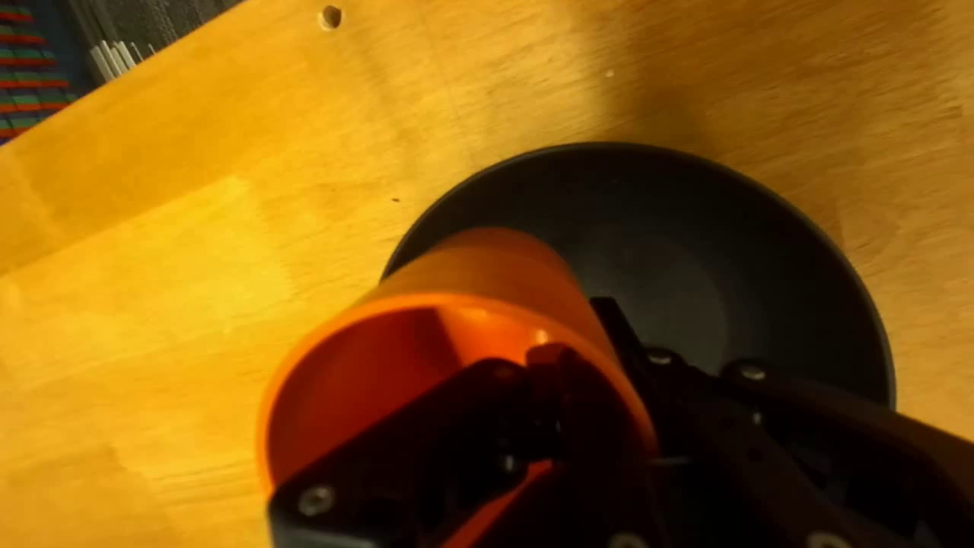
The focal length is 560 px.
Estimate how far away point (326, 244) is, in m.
0.294
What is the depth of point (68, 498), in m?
0.440
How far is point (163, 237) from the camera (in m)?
0.326
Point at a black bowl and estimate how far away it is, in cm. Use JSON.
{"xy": [735, 286], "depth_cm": 21.9}
